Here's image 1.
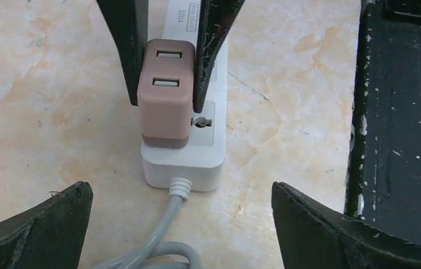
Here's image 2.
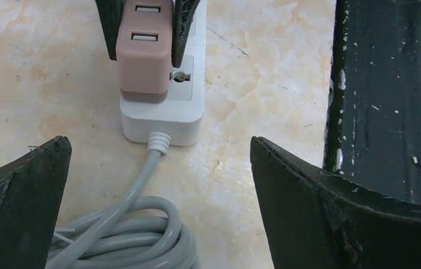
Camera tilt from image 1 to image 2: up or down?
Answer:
down
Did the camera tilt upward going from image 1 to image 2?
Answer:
no
